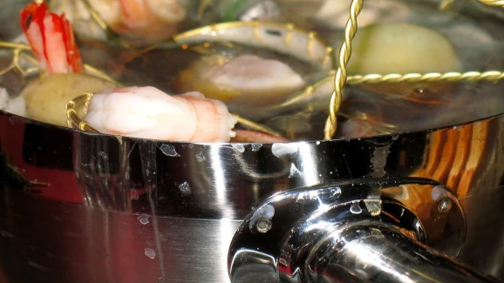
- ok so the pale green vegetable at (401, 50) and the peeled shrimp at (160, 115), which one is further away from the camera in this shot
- The pale green vegetable.
